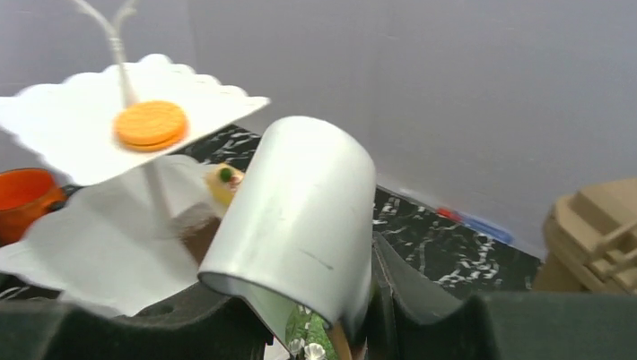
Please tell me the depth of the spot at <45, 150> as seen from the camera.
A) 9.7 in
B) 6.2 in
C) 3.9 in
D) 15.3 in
A
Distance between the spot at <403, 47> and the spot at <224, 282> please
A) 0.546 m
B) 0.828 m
A
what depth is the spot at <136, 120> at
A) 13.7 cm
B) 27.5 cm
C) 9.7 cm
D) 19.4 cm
B
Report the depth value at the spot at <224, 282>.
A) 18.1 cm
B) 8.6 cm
B
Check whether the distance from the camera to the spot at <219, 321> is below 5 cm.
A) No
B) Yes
A
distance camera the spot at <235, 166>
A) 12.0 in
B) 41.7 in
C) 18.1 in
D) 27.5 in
D
